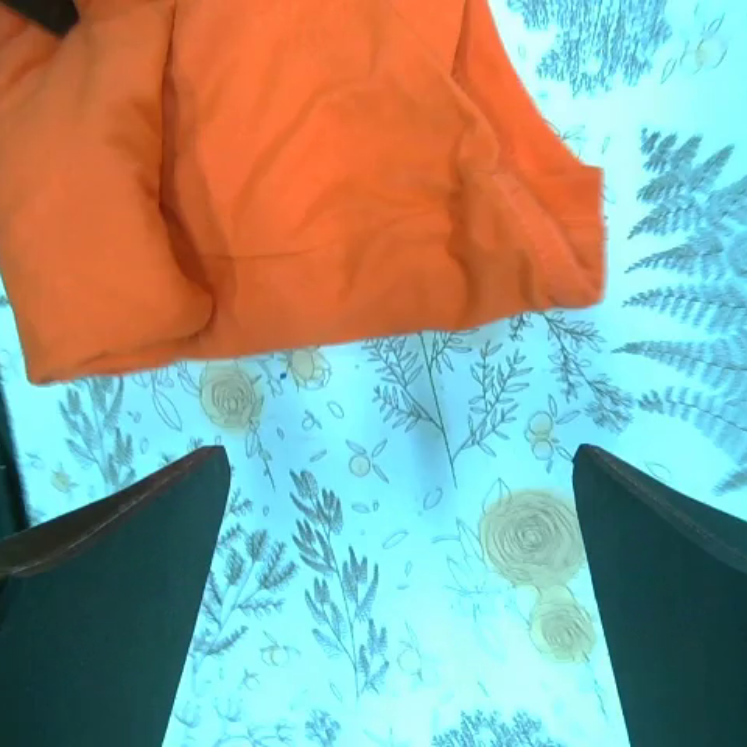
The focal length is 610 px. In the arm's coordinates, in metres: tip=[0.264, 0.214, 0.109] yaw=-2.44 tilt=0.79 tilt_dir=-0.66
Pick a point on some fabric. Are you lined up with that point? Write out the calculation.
Fabric: at (399, 195)
Going straight down, the gripper lands at: (454, 404)
Gap right in the picture ≈ -0.021 m
Gap up in the picture ≈ 0.081 m
Picture right, in the arm's axes = (cos(yaw), sin(yaw)) = (cos(-2.44), sin(-2.44)) = (-0.764, -0.645)
Picture up, in the arm's axes = (-sin(yaw), cos(yaw)) = (0.645, -0.764)
Move = gap right × picture right + gap up × picture up = -0.021 × (-0.764, -0.645) + 0.081 × (0.645, -0.764) = (0.068, -0.048) m
Target = tip + move = (0.264, 0.214) + (0.068, -0.048) = (0.332, 0.166) m
Length of the move = √(0.068² + (-0.048)²) = 0.083 m
Lined up (within 0.02 m)? 0.083 ≥ 0.02, so no
